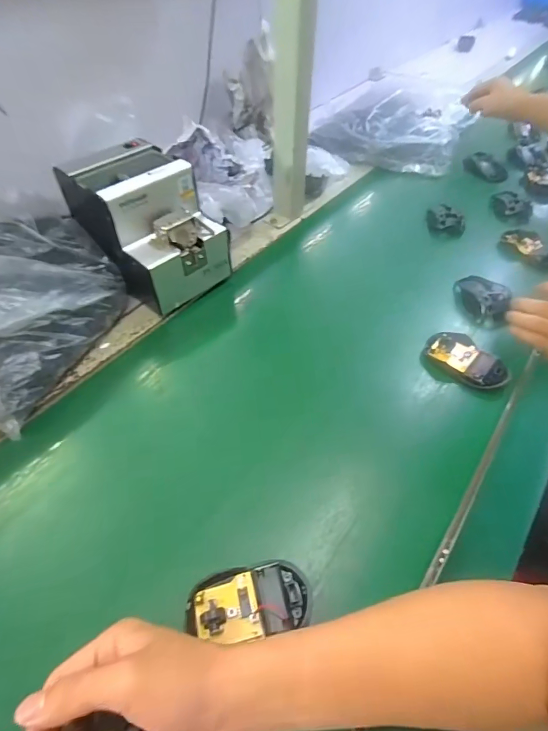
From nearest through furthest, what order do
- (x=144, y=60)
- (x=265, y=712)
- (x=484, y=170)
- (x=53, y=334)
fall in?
1. (x=265, y=712)
2. (x=53, y=334)
3. (x=144, y=60)
4. (x=484, y=170)

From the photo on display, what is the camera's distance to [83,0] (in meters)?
0.606

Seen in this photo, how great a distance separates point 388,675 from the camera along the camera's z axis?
0.238m

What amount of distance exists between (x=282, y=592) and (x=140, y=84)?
2.662 feet

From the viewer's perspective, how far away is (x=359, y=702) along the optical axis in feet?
0.770

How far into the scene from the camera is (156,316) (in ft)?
1.752

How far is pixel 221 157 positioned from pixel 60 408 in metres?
0.490

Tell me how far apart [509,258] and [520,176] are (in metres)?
0.300

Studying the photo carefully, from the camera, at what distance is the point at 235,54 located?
2.428ft

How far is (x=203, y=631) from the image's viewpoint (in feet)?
1.003

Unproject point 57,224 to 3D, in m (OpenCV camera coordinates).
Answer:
(-0.284, -0.186, 0.526)

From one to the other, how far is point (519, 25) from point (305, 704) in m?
2.888

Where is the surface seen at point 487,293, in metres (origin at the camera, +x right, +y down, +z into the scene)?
(0.285, -0.097, 0.535)

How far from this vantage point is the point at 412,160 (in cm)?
80.8

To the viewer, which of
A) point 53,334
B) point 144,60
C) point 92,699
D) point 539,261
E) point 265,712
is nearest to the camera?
point 92,699

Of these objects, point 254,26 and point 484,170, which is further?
point 484,170

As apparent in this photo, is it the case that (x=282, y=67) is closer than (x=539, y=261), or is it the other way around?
(x=282, y=67)

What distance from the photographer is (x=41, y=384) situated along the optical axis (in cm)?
43.3

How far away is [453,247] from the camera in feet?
2.209

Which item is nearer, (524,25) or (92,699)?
(92,699)

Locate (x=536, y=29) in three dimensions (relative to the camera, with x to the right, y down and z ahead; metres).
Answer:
(1.293, -1.655, 1.972)

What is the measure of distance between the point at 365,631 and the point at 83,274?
0.456 meters

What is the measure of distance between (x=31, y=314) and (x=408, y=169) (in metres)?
0.751
